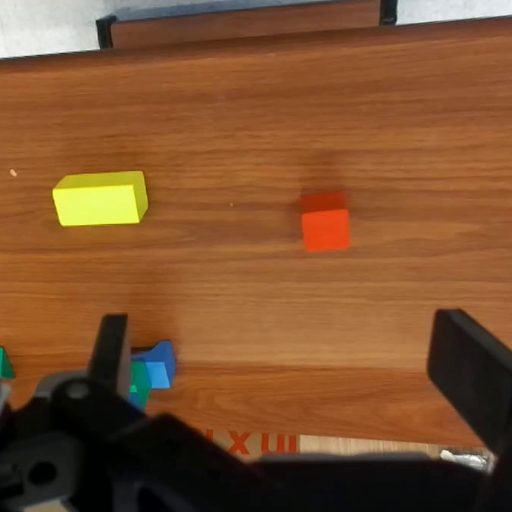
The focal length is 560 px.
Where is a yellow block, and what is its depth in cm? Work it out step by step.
Pixel: (99, 198)
Opposite edges: (54, 201), (146, 196)
Span in the image = sqrt((146 - 54)^2 + (201 - 196)^2) = 92 px
Physical span ≈ 6.5 cm
Distance from the camera = focal length * physical span / span in the image = 560 * 6.5 / 92 = 39.6 cm
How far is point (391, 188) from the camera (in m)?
0.38
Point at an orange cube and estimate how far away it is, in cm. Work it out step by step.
Pixel: (321, 206)
Opposite edges: (323, 193), (327, 250)
Span in the image = sqrt((327 - 323)^2 + (250 - 193)^2) = 57 px
Physical span ≈ 4.0 cm
Distance from the camera = focal length * physical span / span in the image = 560 * 4.0 / 57 = 39.3 cm
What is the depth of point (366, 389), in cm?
47.0
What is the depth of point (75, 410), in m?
0.10
